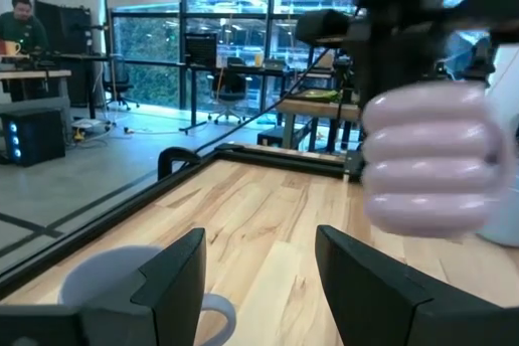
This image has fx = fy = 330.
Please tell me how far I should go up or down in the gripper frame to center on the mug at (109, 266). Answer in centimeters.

down: 8.9

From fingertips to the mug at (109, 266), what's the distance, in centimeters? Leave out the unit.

17.9

